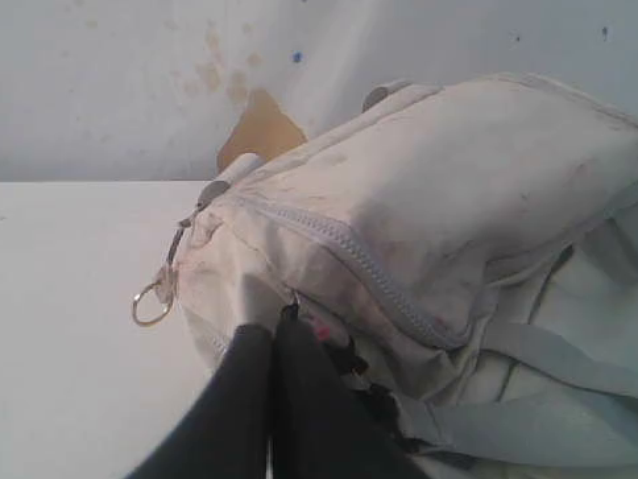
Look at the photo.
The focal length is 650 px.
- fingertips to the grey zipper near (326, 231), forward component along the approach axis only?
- 18.9 cm
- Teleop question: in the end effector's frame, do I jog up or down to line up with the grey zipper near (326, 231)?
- down
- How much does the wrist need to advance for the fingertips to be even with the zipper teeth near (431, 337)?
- 18.9 cm
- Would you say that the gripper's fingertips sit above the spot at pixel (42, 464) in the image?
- yep
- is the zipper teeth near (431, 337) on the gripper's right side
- yep
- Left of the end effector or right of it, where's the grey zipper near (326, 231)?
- right
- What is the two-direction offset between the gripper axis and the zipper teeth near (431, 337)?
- 8.5 cm to the right; 11.8 cm down
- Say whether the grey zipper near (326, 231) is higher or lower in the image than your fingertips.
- higher
